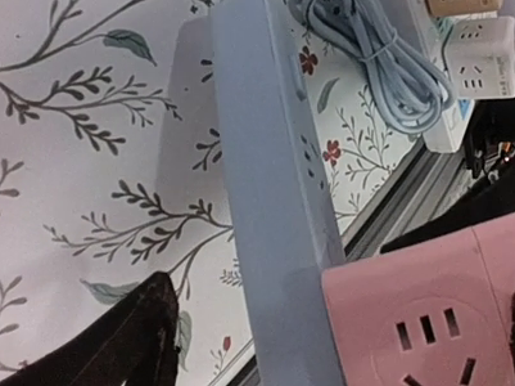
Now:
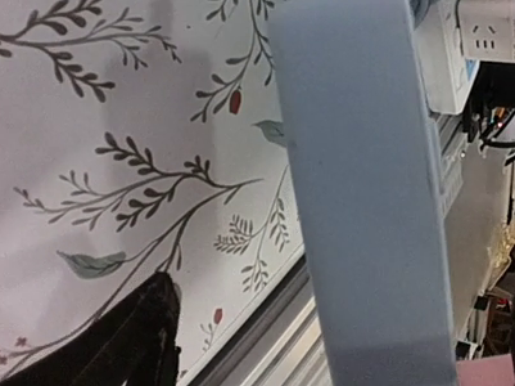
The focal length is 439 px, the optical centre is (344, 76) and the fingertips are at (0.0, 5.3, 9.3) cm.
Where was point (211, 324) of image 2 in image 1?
[220, 351]
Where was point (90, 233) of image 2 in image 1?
[108, 265]
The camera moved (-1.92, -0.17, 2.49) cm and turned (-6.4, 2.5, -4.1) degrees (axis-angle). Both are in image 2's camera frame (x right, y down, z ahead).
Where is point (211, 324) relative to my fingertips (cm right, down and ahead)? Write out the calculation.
Match in image 1: (220, 351)
Lens distortion: too large to triangulate
Depth by eye ≈ 17.8 cm
Right of the camera ≈ -6.3 cm
Down from the camera ≈ 11.7 cm
From the fingertips = (right, down, depth) − fingertips = (-6.3, 11.7, 17.8) − (0.0, 5.3, 9.3) = (-6.3, 6.4, 8.5) cm
If I closed now, would that point be between the fingertips? no
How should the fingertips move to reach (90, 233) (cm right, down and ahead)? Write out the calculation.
Match in image 1: (108, 265)
Lens distortion: too large to triangulate
Depth by eye ≈ 12.8 cm
Right of the camera ≈ -8.8 cm
Down from the camera ≈ 5.4 cm
From the fingertips = (right, down, depth) − fingertips = (-8.8, 5.4, 12.8) − (0.0, 5.3, 9.3) = (-8.8, 0.1, 3.5) cm
If I closed now, would that point be between the fingertips? no
